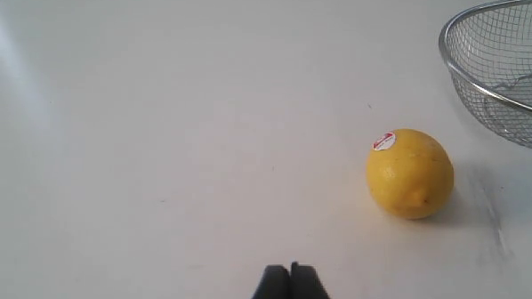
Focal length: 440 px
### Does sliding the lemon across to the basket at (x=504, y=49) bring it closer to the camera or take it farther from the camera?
farther

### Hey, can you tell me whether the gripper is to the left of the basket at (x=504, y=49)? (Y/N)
Y

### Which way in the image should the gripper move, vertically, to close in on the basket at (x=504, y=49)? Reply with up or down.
up

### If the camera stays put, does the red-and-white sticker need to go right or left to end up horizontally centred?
left

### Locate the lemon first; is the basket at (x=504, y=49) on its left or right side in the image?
right

